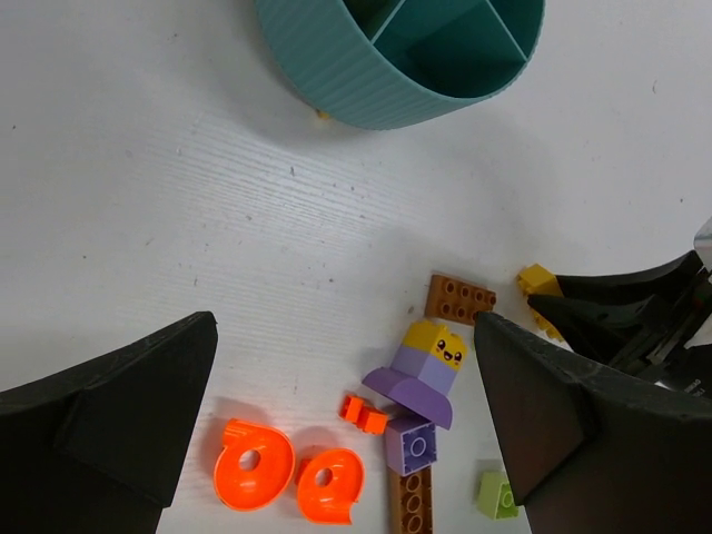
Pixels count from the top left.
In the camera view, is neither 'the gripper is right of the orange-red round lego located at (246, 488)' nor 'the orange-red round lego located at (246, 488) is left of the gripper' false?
Yes
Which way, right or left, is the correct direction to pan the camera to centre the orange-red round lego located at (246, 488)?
Left
